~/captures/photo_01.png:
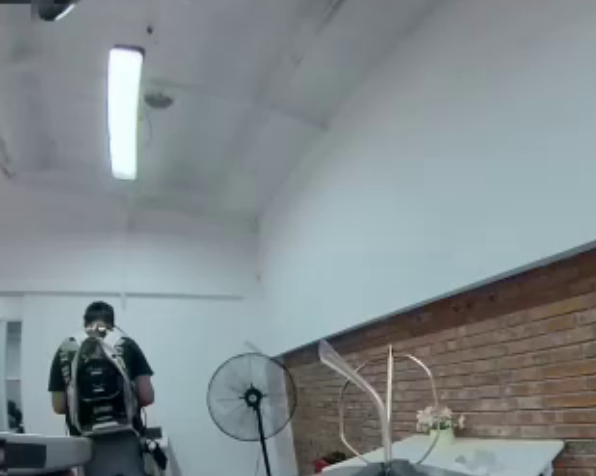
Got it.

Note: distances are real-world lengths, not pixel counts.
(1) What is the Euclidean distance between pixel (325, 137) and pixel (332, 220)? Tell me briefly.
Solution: Estimated: 0.78 meters.
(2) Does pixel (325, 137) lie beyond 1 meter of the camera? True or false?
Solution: true
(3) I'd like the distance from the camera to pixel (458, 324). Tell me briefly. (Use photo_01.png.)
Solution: 1.13 meters from the camera.
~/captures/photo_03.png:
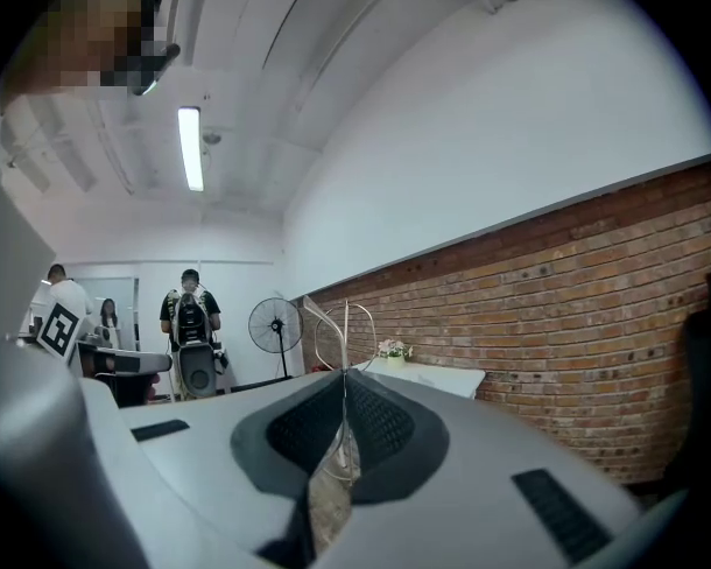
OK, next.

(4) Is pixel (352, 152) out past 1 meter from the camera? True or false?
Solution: true
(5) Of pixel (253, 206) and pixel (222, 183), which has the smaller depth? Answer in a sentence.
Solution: That would be pixel (222, 183).
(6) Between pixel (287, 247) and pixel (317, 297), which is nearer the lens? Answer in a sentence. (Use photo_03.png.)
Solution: Pixel (317, 297) is closer.
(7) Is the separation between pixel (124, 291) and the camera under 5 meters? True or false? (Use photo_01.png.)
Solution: true
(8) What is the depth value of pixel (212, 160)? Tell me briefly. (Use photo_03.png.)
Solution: Close to 1.54 meters.
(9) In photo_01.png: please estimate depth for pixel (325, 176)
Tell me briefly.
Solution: Maybe 2.29 meters.
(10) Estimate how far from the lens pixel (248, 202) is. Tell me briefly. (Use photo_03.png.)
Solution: Roughly 2.52 meters.
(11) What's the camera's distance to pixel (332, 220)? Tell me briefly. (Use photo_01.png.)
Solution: About 2.06 meters from the camera.
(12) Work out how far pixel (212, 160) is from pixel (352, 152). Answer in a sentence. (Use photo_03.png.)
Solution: It comes to 1.83 meters.
